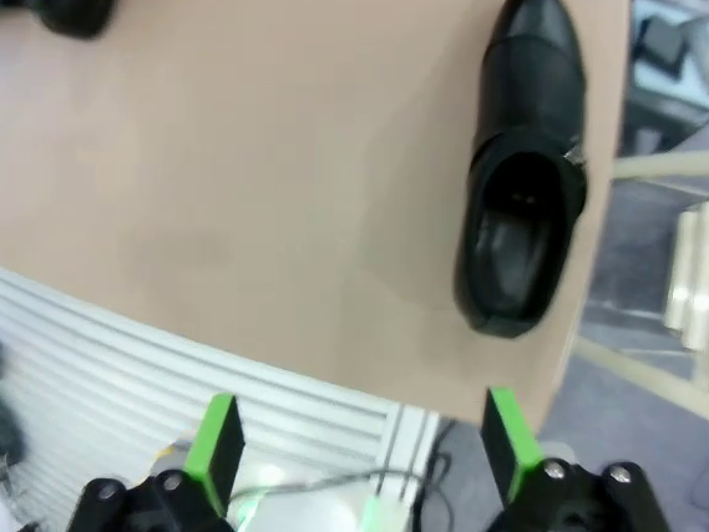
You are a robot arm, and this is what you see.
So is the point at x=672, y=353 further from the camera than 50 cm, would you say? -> Yes
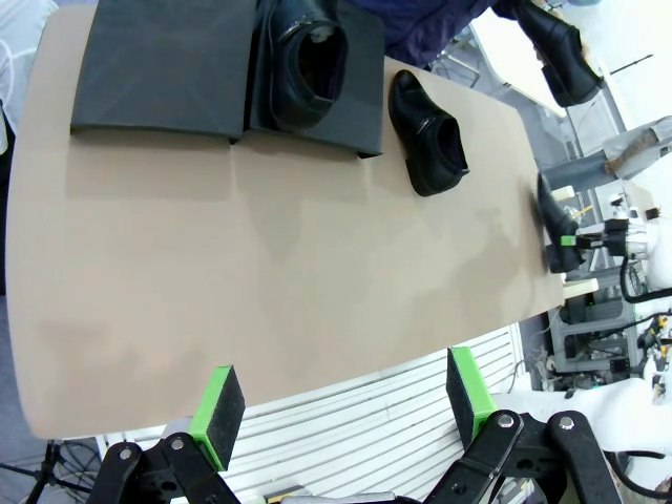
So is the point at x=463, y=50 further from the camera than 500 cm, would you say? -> No
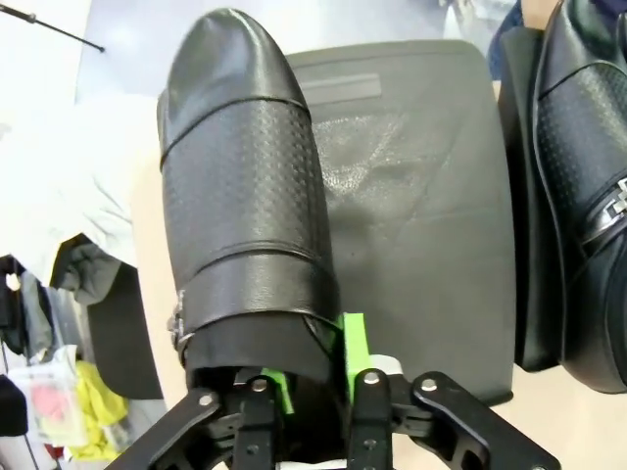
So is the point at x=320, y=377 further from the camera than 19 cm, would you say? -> No
